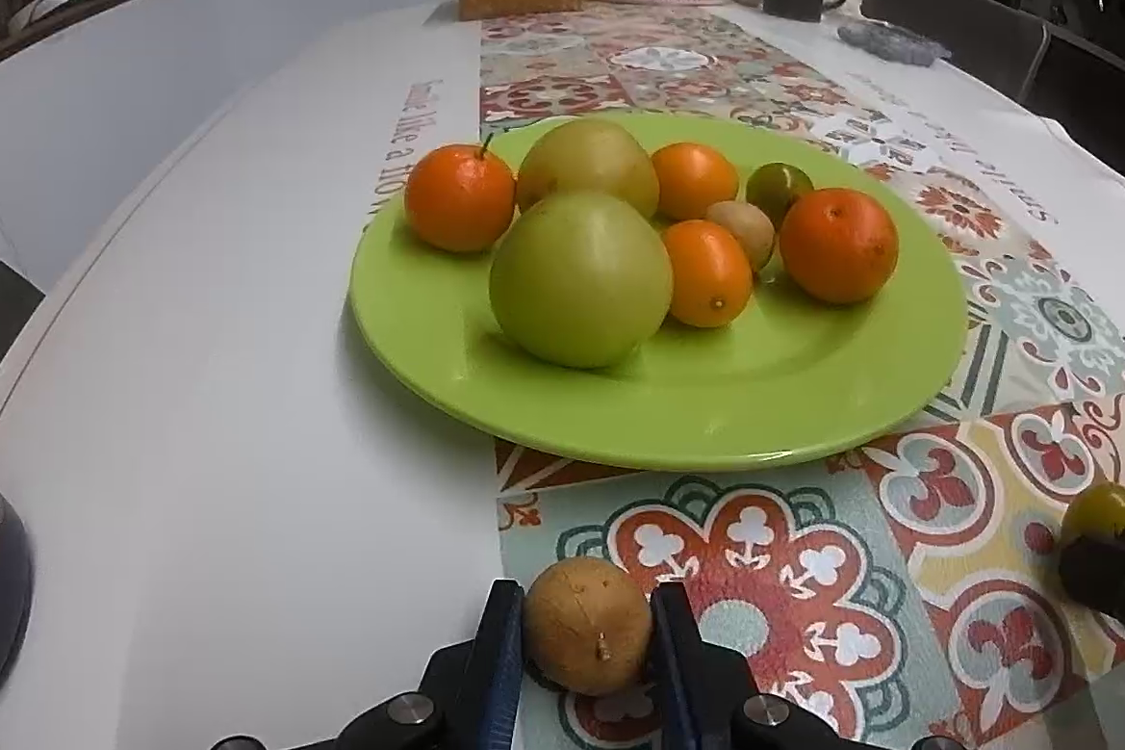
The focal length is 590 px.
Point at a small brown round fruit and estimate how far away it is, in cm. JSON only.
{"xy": [587, 638], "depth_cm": 10.5}
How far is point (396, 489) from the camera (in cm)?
15.4
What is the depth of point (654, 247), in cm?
15.2
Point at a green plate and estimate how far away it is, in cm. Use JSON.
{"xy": [691, 412], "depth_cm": 14.6}
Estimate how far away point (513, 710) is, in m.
0.105
